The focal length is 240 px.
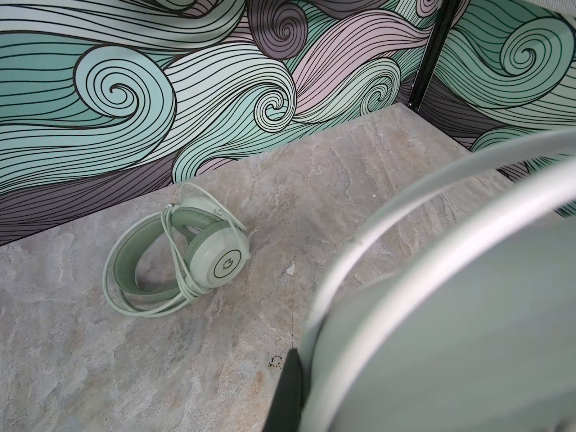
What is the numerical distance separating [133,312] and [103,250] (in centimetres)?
17.5

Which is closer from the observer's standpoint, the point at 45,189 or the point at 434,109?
the point at 45,189

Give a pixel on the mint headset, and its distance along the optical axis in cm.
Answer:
(188, 257), 36.5 cm

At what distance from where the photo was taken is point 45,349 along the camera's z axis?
385 mm

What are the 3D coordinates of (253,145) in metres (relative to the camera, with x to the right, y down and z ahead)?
(-0.086, -0.169, 0.637)

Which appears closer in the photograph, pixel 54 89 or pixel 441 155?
pixel 54 89

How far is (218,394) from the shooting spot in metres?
0.336

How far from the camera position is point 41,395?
0.350m

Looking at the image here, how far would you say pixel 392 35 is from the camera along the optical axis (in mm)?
610

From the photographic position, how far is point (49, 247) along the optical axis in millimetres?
491

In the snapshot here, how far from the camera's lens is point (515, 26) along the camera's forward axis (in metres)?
0.507

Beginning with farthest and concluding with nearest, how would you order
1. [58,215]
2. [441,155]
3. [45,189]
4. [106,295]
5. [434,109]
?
[434,109], [441,155], [58,215], [45,189], [106,295]

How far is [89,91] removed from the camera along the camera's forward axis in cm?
43.3

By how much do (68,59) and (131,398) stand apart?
474mm

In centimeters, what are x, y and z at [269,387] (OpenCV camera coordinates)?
(-2.4, 22.5, 33.6)

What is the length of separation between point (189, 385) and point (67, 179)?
0.434 meters

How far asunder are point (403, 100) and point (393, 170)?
0.353 m

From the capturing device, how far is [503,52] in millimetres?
540
